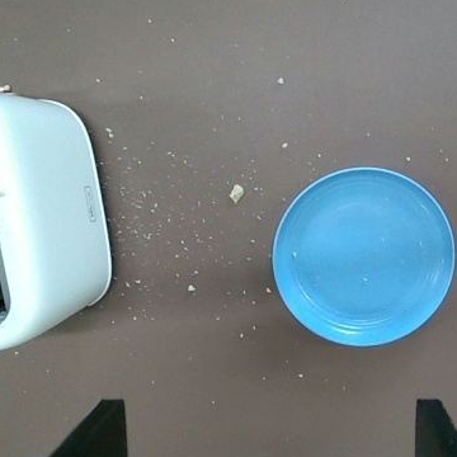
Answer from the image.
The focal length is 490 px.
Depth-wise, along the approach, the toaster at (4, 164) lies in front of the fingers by 23.3 cm.
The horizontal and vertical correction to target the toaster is 22.9 cm to the left and 9.0 cm up.
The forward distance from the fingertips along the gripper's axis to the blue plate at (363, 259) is 38.8 cm.
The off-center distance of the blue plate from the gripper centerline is 7.6 cm to the right.
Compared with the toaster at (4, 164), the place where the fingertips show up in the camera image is lower.
